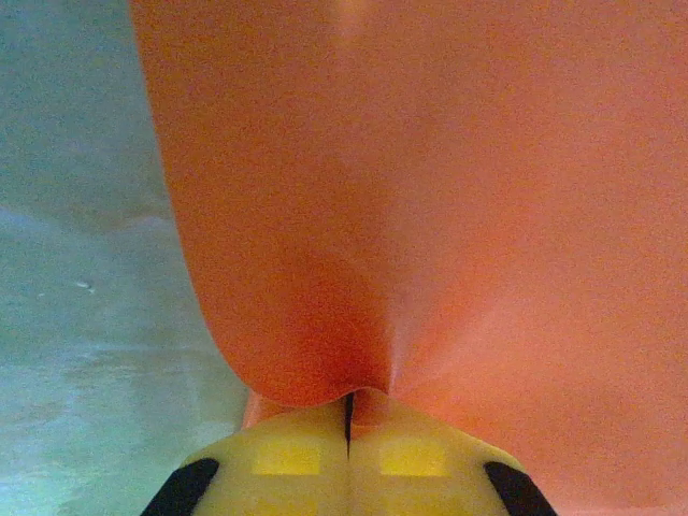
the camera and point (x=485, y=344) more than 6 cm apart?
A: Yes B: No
A
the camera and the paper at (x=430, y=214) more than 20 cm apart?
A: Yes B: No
B
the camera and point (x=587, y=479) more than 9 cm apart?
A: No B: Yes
B
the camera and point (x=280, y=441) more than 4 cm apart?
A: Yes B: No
A
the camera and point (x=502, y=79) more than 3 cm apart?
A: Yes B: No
A
